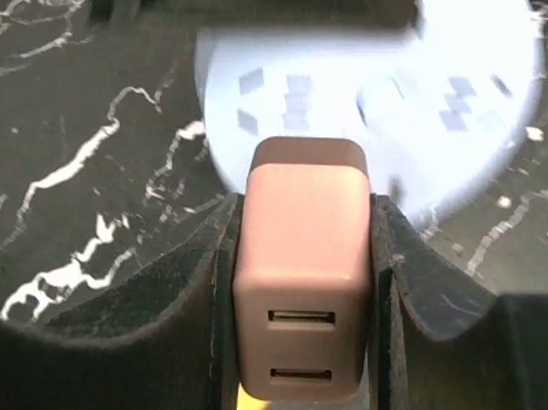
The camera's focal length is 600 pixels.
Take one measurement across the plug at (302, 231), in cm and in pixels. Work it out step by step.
Physical size: about 5.5 cm
Edges: (302, 138), (302, 399)
Size in the image = 399 - 138 = 261 px
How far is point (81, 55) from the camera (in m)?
0.306
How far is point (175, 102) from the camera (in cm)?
29.5
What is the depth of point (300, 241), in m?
0.113
